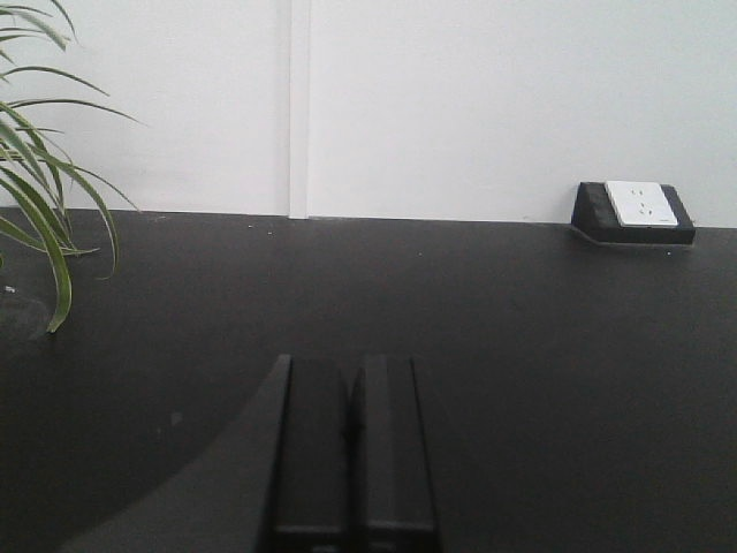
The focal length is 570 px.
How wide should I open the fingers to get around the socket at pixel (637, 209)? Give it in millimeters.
The width across the socket at pixel (637, 209) works out to 89 mm.
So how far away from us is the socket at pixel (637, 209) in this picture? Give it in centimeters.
From where the picture was taken, the socket at pixel (637, 209) is about 83.5 cm away.
